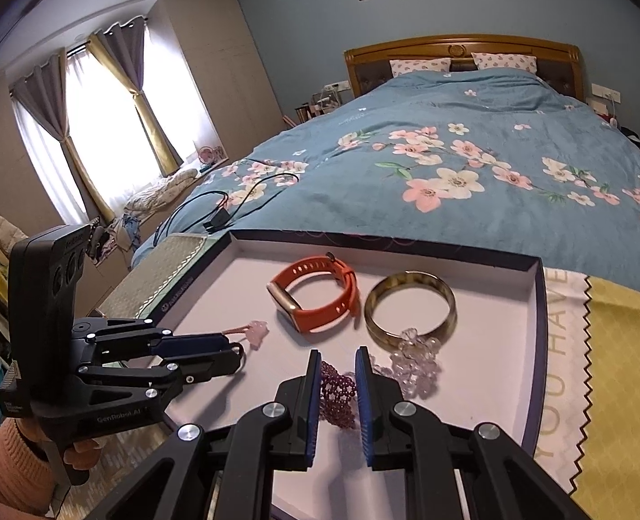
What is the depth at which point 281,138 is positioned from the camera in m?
1.190

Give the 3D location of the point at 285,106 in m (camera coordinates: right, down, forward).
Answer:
(-0.371, -1.612, 2.559)

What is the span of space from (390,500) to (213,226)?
0.705m

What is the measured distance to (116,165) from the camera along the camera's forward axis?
179.6cm

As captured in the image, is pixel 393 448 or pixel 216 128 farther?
pixel 216 128

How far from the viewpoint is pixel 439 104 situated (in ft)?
2.945

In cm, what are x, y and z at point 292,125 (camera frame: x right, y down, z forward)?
(-30.5, -142.7, 265.8)

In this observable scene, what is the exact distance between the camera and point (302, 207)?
47.9 cm

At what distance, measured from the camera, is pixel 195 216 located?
778 millimetres

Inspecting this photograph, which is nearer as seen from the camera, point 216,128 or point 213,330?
point 213,330

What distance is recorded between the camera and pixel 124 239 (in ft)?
5.440

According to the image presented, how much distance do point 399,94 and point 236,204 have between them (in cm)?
120.4

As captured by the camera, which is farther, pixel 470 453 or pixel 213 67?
pixel 213 67

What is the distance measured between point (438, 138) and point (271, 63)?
8.184 ft

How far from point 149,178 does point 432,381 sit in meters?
2.681

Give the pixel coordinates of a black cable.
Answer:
(218, 220)

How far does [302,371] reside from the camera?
6.58 inches

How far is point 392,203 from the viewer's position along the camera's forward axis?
404mm

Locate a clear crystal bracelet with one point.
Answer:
(412,358)
